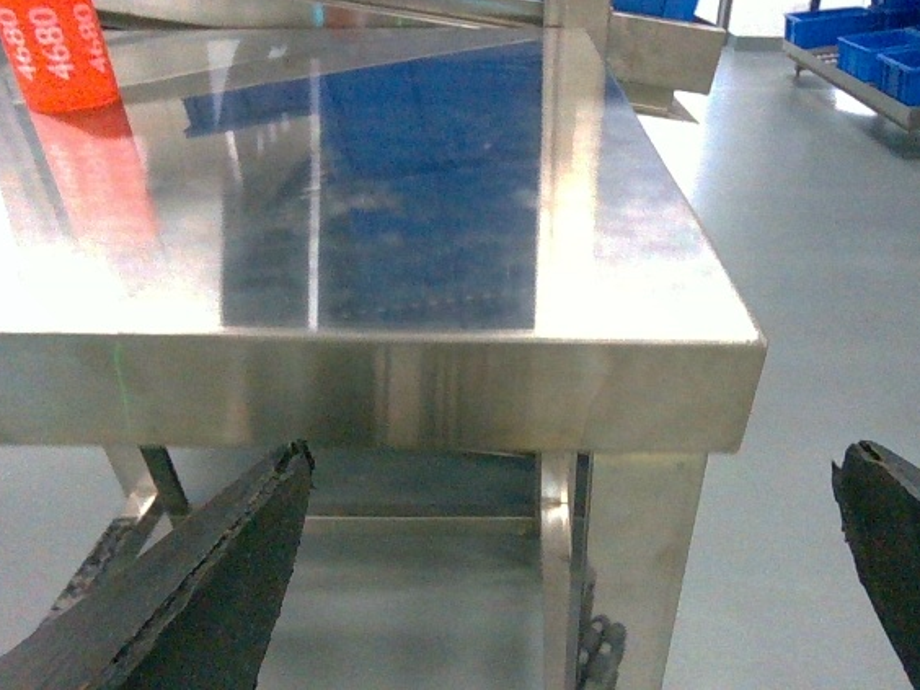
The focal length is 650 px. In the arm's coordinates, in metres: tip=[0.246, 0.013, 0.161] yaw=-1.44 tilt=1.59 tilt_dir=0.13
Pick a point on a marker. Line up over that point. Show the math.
Marker: pixel (48, 23)
Going straight down, the gripper lands at: (558, 586)
Offset right in the picture: about -0.257 m
Offset up in the picture: about 0.293 m
Picture right, in the arm's axes = (cos(yaw), sin(yaw)) = (cos(-1.44), sin(-1.44)) = (0.130, -0.991)
Picture up, in the arm's axes = (-sin(yaw), cos(yaw)) = (0.991, 0.130)
Move = offset right * picture right + offset up * picture up = -0.257 * (0.130, -0.991) + 0.293 * (0.991, 0.130) = (0.257, 0.293) m
Target = tip + move = (0.246, 0.013) + (0.257, 0.293) = (0.503, 0.306) m
Length of the move = sqrt(0.257^2 + 0.293^2) = 0.390 m
Lined up to begin with (within 0.02 m)? 0.390 >= 0.02, so no
